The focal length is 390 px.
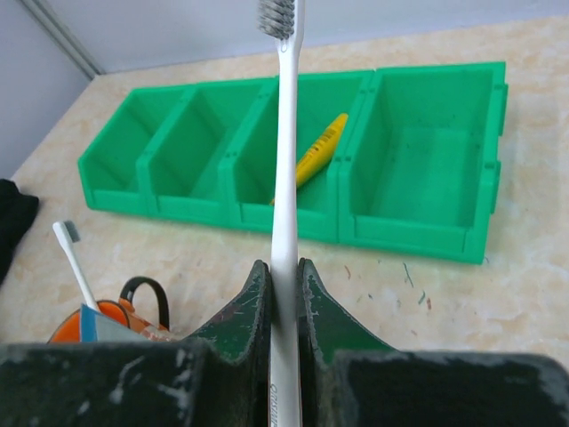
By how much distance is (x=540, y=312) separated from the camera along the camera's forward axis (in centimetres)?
28.2

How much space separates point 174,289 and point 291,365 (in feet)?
1.079

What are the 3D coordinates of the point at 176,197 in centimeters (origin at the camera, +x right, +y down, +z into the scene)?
(-12.2, -1.9, 44.0)

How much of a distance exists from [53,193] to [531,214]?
0.667 metres

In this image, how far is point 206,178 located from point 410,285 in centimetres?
29.4

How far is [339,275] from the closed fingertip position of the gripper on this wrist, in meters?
0.222

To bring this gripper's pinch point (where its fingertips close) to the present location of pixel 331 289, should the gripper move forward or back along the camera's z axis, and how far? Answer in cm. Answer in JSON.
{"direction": "forward", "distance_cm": 20.8}

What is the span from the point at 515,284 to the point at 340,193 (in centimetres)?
15.9

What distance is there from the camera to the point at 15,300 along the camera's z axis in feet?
1.687

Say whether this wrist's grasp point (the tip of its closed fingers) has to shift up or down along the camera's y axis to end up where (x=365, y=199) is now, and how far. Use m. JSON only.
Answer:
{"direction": "up", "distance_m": 0.035}

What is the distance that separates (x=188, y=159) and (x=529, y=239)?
1.256ft

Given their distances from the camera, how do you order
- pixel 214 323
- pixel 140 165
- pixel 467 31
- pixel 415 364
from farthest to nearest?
pixel 467 31, pixel 140 165, pixel 214 323, pixel 415 364

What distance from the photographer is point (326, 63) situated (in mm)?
570

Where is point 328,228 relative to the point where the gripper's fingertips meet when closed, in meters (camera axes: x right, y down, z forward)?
(0.038, -0.008, 0.199)

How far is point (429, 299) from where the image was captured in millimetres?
318

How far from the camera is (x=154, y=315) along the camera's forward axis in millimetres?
415

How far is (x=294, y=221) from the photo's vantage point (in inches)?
5.34

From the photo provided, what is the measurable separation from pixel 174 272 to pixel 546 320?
1.180ft

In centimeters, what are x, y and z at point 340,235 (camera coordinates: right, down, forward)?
(5.1, 1.9, 34.3)

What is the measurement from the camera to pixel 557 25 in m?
0.445

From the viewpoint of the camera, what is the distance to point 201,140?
0.508 meters

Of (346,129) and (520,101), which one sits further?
(520,101)

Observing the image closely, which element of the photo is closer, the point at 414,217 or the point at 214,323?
the point at 214,323

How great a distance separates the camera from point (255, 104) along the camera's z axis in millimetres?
431

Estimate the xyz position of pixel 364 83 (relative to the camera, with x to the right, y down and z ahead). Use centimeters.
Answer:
(8.1, -13.2, 38.6)

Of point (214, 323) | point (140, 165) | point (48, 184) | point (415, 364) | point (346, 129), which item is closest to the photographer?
point (415, 364)

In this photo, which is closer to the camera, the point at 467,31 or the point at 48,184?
the point at 467,31
